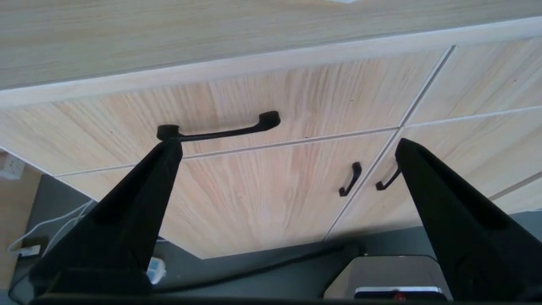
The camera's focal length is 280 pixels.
| the black handle at (x=219, y=135) observed depth | 29.2 cm |
| distance camera to pixel (x=29, y=175) | 108.7 cm |
| pixel (x=492, y=123)/pixel (x=312, y=268) farther from lens | pixel (x=312, y=268) |
| distance from camera to pixel (x=257, y=152) | 37.2 cm |
| depth reading for pixel (x=313, y=276) | 97.2 cm |
| depth at pixel (x=367, y=229) | 93.5 cm |
| pixel (x=180, y=192) z-depth | 44.8 cm |
